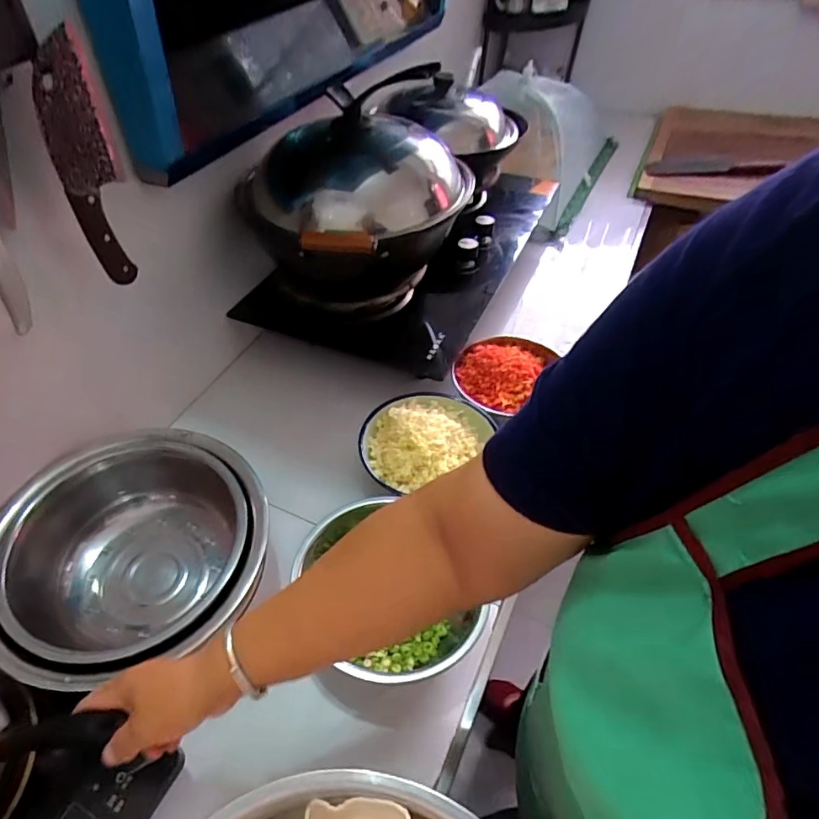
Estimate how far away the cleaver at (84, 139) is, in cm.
52.8
